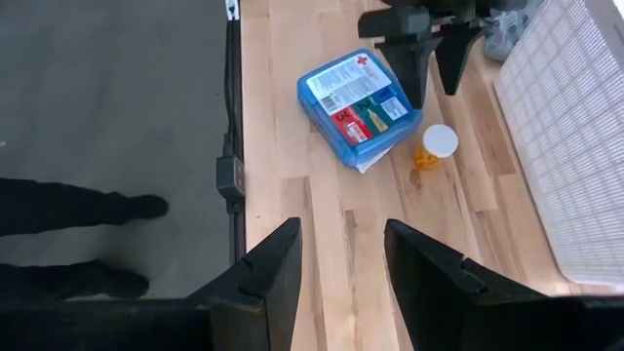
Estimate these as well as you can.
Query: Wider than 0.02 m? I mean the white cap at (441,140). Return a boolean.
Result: True
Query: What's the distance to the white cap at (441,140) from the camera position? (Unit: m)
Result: 0.414 m
